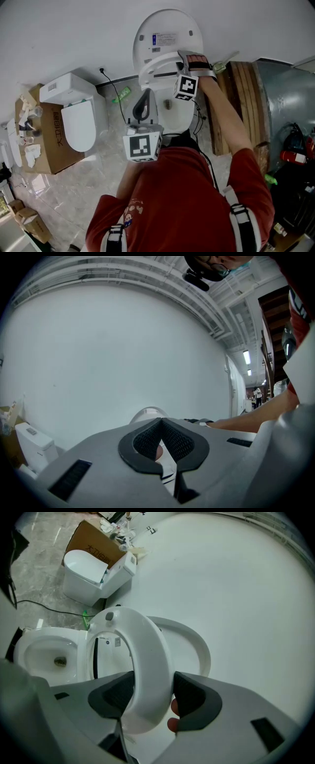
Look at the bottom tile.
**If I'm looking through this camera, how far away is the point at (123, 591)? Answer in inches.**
28.6 inches.

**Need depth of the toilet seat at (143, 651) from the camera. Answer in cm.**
9.3 centimetres.

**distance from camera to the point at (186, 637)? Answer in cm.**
30.7 centimetres.

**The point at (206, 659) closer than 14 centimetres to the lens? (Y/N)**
N.

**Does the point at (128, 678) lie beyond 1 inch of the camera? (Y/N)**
Y.

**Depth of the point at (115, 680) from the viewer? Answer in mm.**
65 millimetres.

